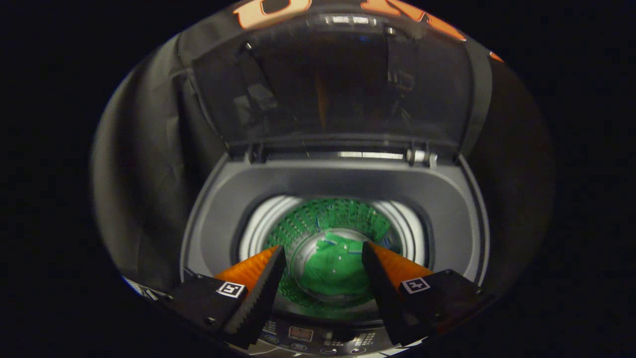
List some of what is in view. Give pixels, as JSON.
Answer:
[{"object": "washing machine", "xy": [447, 209]}]

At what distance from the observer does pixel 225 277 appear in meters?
0.077

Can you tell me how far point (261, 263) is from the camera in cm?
10.7
